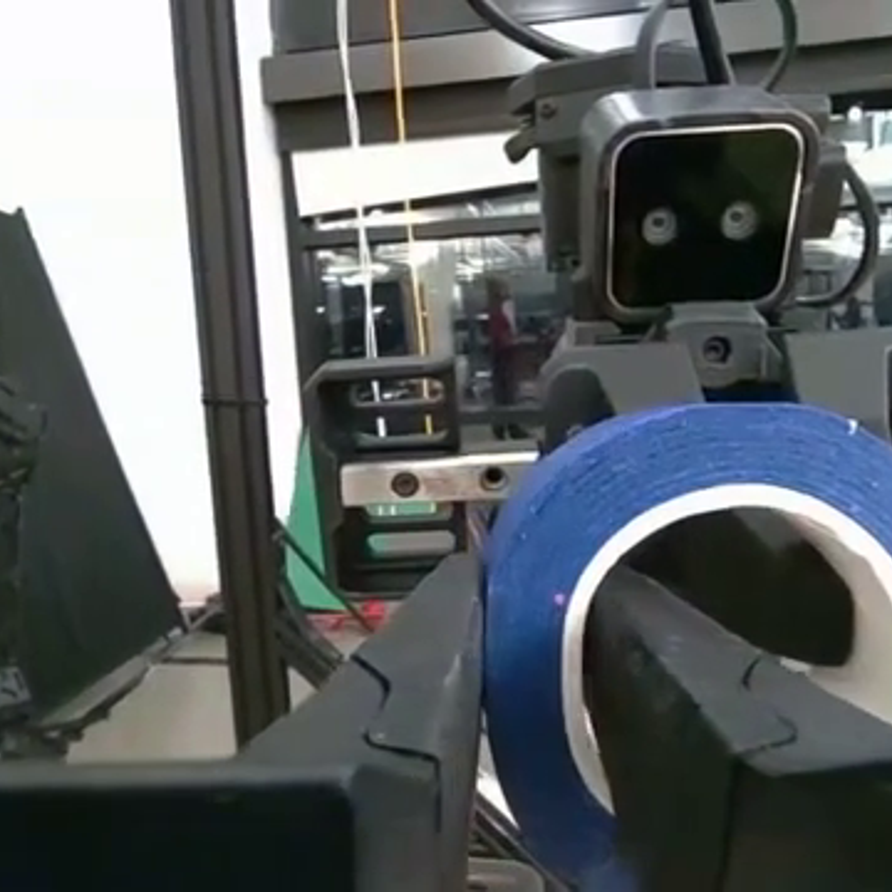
Teleop check: in the wrist view, should I jog up or down to line up with the light-blue tape roll at (665, 467), and how far? Measure in centimetres. Digits only. Use signs: + is down.
-1.9
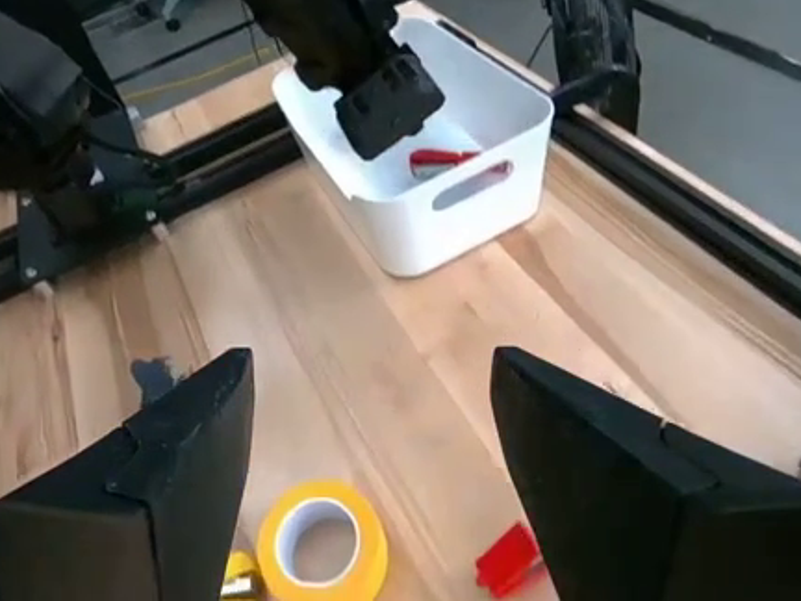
Teleop check: in the wrist view, should I jog up or down to line up with the yellow roll at (323, 499), and how far? Measure in centimetres. Digits only. Positive means down.
16.0
